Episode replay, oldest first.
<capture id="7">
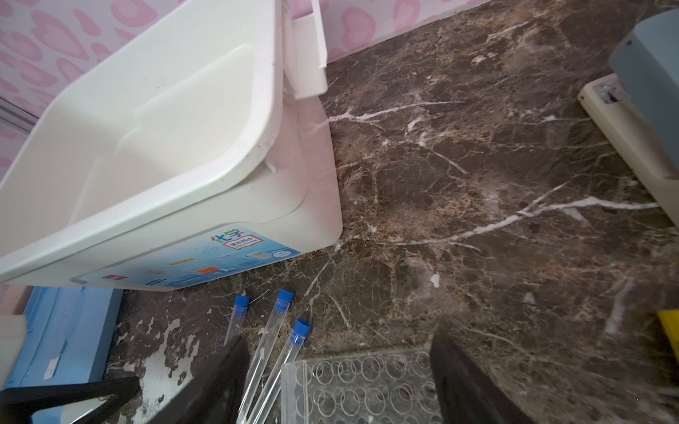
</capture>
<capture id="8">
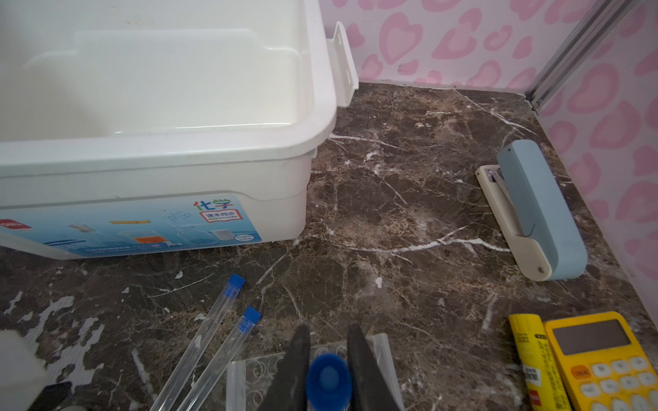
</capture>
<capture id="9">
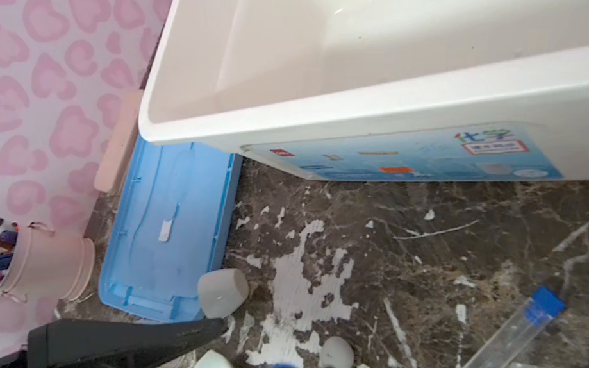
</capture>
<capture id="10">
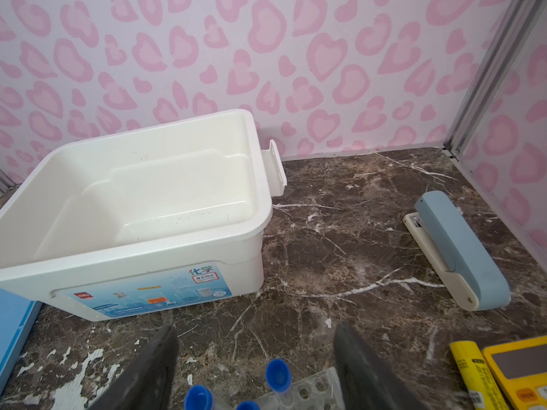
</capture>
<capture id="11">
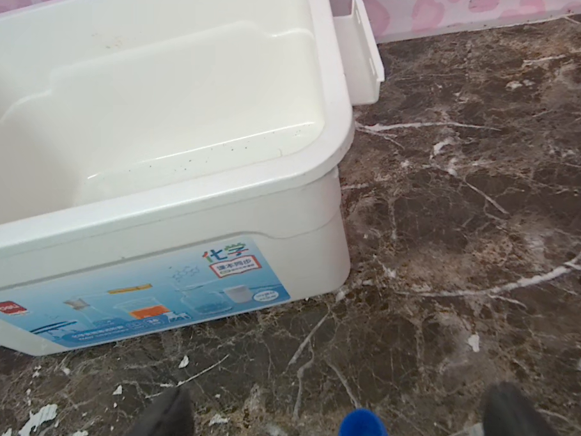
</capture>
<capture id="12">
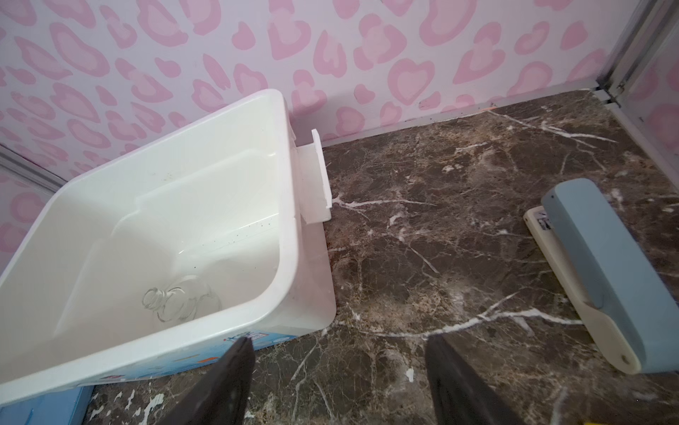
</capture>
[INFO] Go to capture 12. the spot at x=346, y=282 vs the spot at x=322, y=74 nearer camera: The spot at x=346, y=282
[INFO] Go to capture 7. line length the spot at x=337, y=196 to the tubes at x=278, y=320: 13.8 centimeters
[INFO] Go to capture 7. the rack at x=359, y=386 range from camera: 20.3 centimeters
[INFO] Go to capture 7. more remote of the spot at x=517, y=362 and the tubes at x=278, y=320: The tubes at x=278, y=320
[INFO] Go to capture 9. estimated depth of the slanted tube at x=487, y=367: 28.2 centimeters
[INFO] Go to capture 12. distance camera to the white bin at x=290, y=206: 17.1 centimeters
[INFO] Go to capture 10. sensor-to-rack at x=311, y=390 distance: 26.4 centimeters
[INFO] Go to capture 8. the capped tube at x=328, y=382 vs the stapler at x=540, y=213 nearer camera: The capped tube
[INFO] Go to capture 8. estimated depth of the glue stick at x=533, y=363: 20.5 centimeters
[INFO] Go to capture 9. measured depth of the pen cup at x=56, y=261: 63.3 centimeters
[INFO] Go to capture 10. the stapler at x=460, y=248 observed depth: 31.1 centimeters
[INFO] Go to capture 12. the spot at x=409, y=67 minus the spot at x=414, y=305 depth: 10.1 centimeters
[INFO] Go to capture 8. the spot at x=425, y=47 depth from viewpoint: 41.3 centimeters
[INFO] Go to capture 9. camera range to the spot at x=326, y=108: 19.6 centimeters
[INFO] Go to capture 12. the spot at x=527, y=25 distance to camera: 32.5 centimeters
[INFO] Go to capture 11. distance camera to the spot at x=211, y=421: 32.7 centimeters
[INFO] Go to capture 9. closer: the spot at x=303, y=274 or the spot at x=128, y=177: The spot at x=303, y=274
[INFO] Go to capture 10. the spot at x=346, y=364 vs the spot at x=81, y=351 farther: The spot at x=81, y=351
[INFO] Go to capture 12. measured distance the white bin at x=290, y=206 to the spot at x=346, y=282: 17.1 centimeters
